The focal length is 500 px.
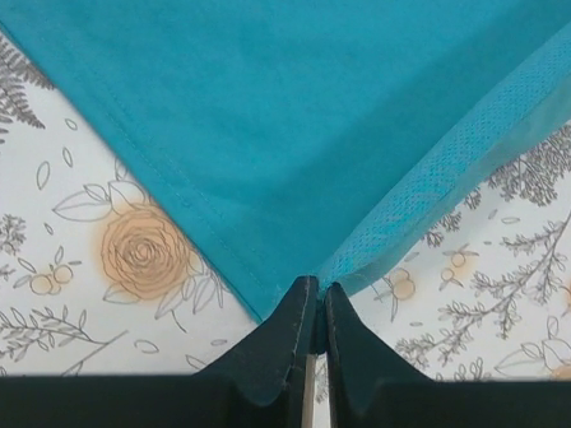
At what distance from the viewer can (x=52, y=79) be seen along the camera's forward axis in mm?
235

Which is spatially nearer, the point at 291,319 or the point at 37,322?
the point at 291,319

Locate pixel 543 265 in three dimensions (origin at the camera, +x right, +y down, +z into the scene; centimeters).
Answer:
(12.7, 2.5, 23.7)

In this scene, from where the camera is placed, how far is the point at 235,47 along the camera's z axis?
237mm

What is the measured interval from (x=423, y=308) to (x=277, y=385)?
176 millimetres

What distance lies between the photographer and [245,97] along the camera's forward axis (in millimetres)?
235

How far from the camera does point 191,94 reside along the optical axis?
23.5cm

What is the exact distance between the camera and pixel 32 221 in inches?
9.17

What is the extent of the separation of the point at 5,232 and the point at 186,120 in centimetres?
9.5

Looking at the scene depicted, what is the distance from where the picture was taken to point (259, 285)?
0.229 metres

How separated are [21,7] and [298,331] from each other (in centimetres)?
21.6

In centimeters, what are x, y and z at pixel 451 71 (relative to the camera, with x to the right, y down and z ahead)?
(8.0, -6.8, 23.5)

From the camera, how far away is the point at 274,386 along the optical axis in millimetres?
73

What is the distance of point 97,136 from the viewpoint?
0.236m

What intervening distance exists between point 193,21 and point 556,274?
21.3cm

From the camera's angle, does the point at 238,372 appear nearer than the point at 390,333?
Yes

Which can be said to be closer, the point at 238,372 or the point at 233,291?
the point at 238,372

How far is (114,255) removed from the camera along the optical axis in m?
0.233

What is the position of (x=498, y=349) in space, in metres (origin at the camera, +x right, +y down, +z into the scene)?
(0.104, 0.066, 0.234)

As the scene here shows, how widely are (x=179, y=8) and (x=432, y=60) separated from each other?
121 mm

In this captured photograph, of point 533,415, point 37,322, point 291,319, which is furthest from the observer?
point 37,322

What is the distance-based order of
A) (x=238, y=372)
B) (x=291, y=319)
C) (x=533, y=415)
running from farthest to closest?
(x=291, y=319), (x=238, y=372), (x=533, y=415)

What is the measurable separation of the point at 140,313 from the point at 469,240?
159 millimetres
